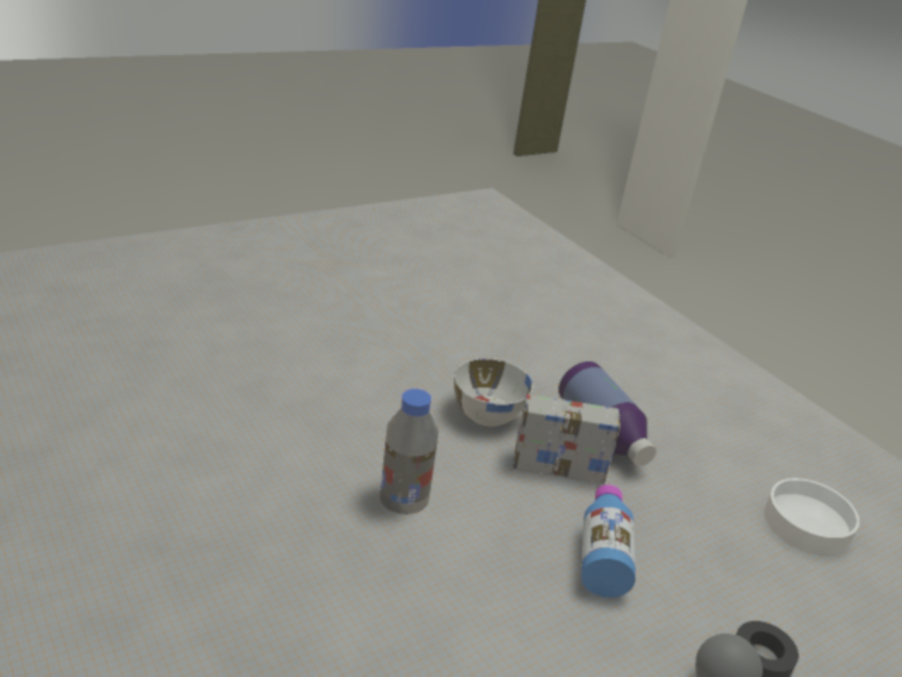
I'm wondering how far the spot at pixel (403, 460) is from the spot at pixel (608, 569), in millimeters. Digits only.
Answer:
227
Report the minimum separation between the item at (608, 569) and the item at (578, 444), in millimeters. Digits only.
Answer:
48
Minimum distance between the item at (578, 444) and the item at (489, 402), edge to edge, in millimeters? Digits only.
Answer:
25
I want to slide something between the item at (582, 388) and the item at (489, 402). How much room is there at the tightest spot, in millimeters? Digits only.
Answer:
46
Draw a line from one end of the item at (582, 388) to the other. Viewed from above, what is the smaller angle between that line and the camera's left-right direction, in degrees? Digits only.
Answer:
68
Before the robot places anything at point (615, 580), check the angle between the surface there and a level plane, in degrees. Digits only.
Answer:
90
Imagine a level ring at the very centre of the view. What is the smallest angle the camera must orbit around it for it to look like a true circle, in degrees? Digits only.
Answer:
59
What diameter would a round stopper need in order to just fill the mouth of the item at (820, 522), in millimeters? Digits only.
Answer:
91
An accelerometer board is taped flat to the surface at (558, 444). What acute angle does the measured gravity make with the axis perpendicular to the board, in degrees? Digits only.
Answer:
90
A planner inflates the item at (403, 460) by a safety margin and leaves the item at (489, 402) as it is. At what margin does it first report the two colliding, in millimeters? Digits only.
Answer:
116
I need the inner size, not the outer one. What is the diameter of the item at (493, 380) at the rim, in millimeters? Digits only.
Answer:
96
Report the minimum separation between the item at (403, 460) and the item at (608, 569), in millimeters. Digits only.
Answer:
165
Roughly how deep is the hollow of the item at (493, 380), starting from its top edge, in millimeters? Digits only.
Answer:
45
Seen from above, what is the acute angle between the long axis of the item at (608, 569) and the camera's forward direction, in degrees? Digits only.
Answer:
5
